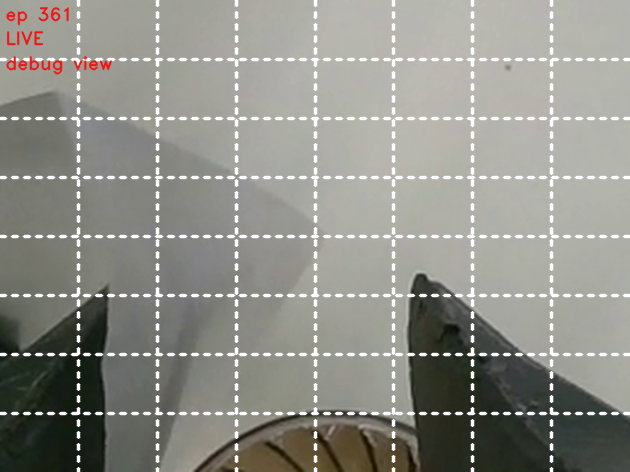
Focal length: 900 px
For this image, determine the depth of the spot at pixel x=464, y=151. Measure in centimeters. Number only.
51
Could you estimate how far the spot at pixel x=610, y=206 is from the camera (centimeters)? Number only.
49
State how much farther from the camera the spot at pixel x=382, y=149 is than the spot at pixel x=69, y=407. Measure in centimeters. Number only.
41
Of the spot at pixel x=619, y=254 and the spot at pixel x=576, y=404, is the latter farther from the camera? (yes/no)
No
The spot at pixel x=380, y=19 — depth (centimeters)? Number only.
53
